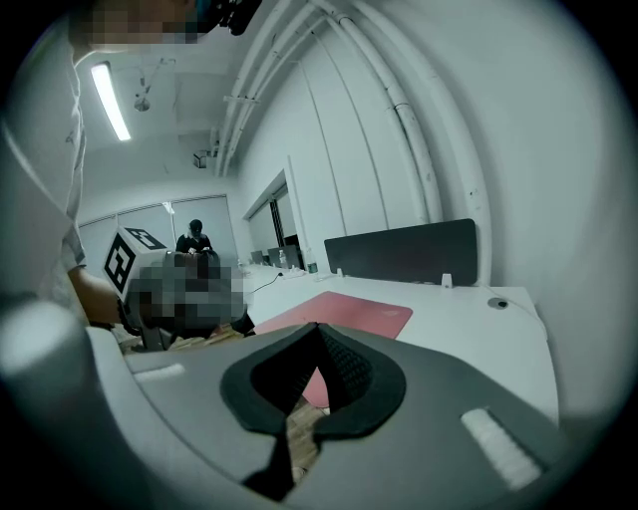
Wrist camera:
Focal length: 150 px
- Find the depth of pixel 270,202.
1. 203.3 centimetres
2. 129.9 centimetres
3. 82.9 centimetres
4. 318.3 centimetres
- 1
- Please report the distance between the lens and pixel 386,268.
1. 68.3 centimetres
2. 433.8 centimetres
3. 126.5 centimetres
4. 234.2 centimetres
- 1
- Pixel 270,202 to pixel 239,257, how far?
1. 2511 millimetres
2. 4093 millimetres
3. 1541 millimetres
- 3
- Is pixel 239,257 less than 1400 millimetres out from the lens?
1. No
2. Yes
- 1
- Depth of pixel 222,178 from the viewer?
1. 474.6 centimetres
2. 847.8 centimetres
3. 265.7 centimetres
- 3
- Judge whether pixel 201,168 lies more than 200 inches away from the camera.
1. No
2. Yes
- 1
